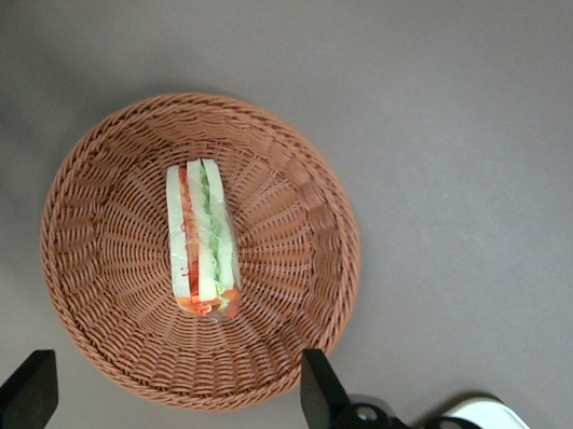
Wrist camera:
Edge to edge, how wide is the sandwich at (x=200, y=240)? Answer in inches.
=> Looks like 2 in.
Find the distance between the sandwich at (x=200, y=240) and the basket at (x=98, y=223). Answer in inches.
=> Best guess: 6 in.
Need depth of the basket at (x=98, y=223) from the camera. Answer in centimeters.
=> Estimated at 43 cm.
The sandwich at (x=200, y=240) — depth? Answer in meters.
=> About 0.32 m from the camera.
